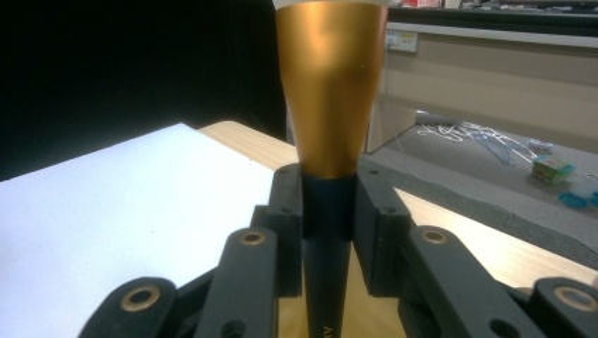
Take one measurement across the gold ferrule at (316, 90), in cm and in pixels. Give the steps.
Physical size ~ 2.4 cm
Endpoints: (284, 90), (375, 90)
Apparent size = 375 - 284 = 91 px
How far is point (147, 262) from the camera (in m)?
0.277
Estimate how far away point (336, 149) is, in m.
0.082
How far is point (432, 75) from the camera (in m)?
1.400
